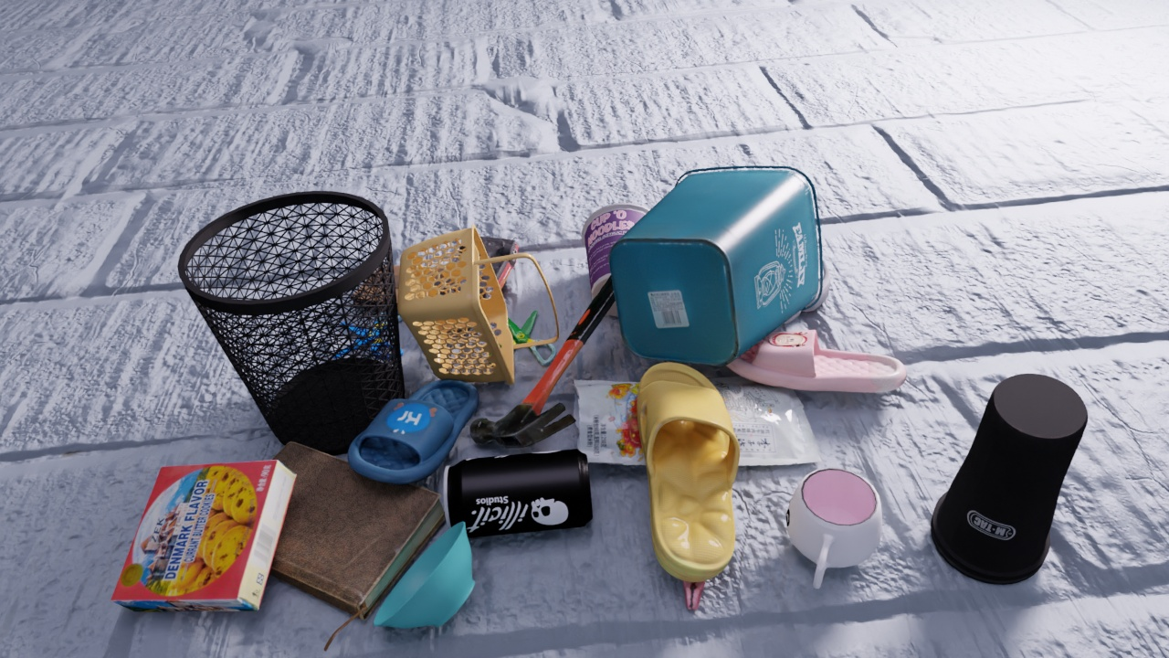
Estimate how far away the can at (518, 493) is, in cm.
86.4
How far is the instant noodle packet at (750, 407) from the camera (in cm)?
96.1
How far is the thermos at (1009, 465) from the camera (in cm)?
76.3
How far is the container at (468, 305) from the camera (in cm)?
101.1
